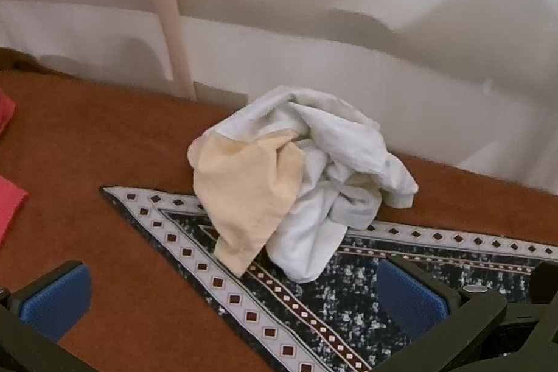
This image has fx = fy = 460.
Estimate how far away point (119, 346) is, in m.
0.33
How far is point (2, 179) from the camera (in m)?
0.44
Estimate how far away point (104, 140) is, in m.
0.51
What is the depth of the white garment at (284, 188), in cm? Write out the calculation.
Physical size ≈ 16.4 cm
Endpoints: (220, 231), (378, 127)
Size in the image = √((378 - 220)² + (231 - 127)²) = 189 px
Depth = focal length × physical size / size in the image = 460 × 16.4 / 189 = 39.9 cm
